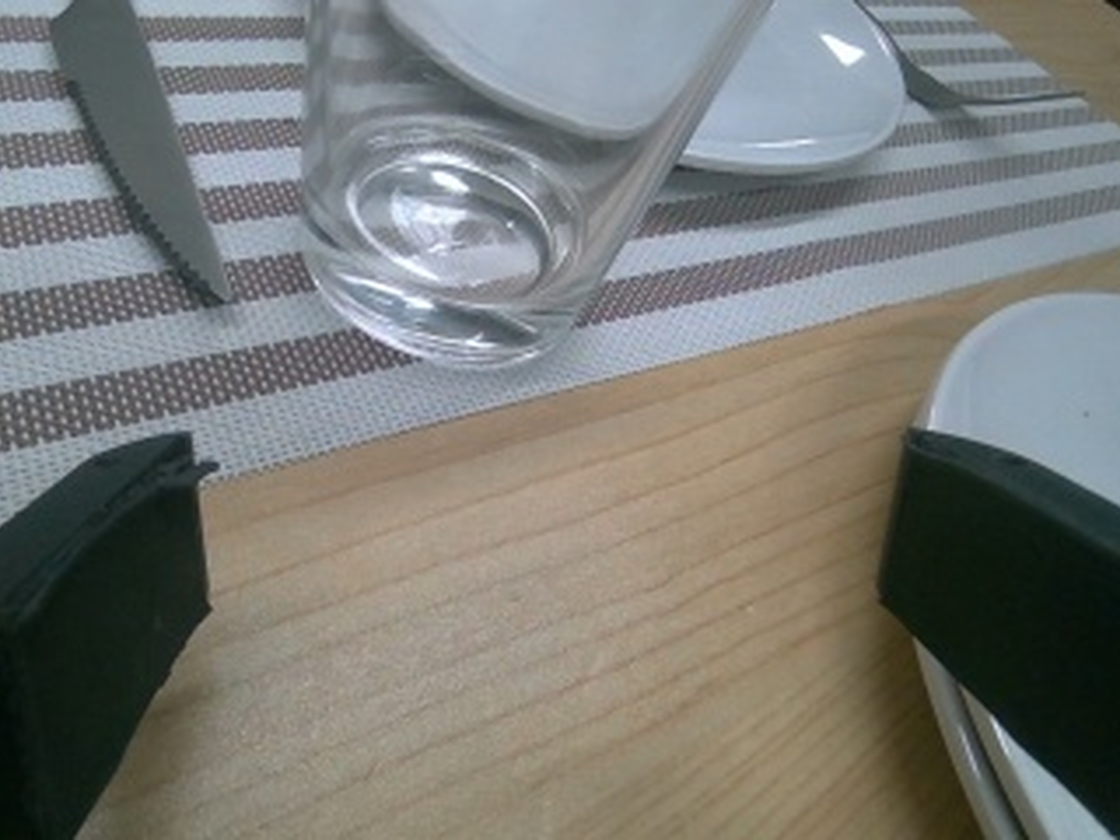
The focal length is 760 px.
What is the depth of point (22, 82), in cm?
16.8
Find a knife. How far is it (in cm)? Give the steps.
Pixel: (99, 43)
Endpoints: (108, 167), (176, 140)
Span in pixels = √((176 − 108)² + (167 − 140)²) = 73 px
Actual span ≈ 1.6 cm
Depth = focal length × actual span / span in pixels = 760 × 1.6 / 73 = 16.7 cm
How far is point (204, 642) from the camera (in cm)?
11.0
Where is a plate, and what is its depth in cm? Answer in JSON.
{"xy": [1069, 383], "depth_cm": 17.3}
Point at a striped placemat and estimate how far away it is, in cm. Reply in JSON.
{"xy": [19, 341], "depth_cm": 13.0}
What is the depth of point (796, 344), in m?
0.183
